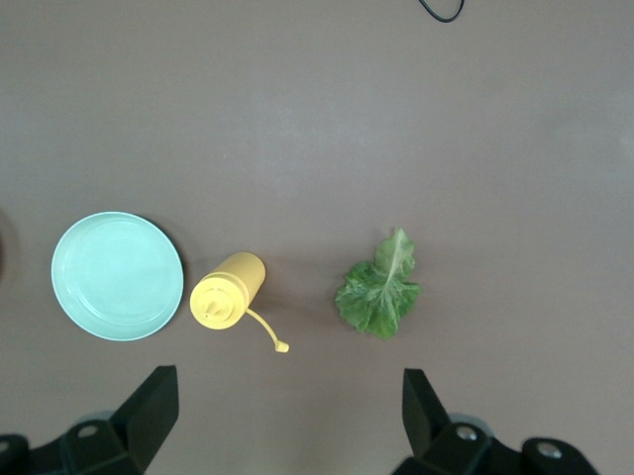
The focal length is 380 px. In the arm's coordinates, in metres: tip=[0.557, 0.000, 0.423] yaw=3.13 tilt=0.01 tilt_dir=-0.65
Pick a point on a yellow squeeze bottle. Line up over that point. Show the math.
Yellow squeeze bottle: at (223, 296)
Where the gripper would land: (313, 248)
Gap right in the image ≈ -0.094 m
Gap up in the image ≈ -0.026 m
Image right, in the arm's axes = (cos(yaw), sin(yaw)) = (cos(3.13), sin(3.13)) = (-1.000, 0.012)
Image up, in the arm's axes = (-sin(yaw), cos(yaw)) = (-0.012, -1.000)
Move = gap right × image right + gap up × image up = -0.094 × (-1.000, 0.012) + (-0.026) × (-0.012, -1.000) = (0.094, 0.025) m
Goal = tip + move = (0.557, 0.000) + (0.094, 0.025) = (0.651, 0.025) m
Length of the move = √(0.094² + 0.025²) = 0.097 m
Already lined up (within 0.02 m)? 0.097 ≥ 0.02, so no
